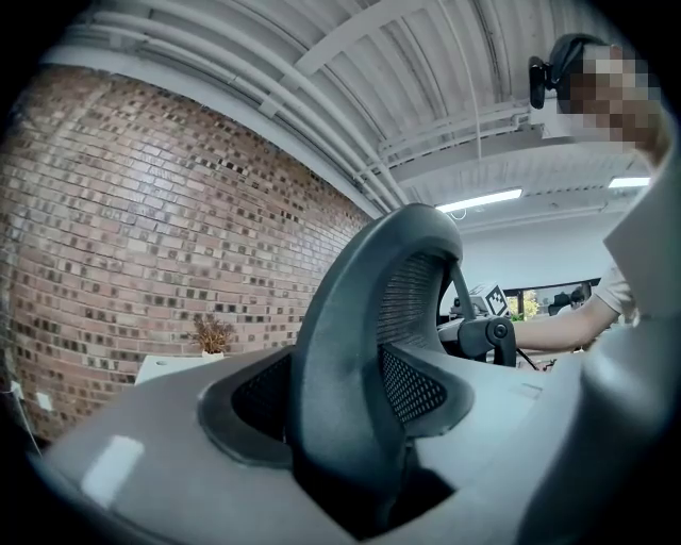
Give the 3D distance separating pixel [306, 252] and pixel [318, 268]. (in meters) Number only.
0.18
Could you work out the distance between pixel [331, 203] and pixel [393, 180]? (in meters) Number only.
0.81
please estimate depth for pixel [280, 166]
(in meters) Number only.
1.15
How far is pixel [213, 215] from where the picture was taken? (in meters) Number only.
0.77
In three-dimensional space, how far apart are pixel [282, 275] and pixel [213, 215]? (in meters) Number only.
0.60
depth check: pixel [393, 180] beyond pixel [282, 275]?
yes
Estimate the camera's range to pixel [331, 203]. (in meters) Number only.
1.61
